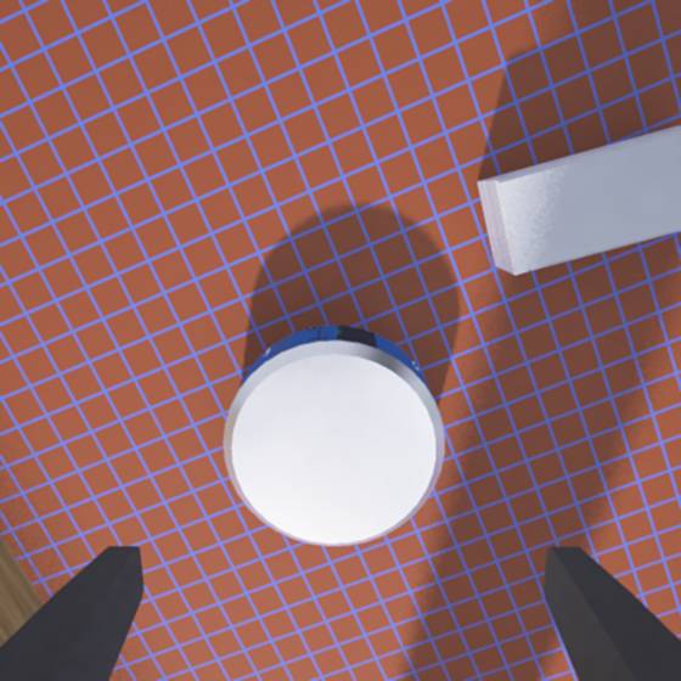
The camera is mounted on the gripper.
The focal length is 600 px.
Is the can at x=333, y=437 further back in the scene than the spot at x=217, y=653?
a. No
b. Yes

a

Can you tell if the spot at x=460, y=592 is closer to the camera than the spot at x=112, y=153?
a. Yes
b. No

b

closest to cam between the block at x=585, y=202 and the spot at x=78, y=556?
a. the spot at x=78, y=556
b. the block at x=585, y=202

b

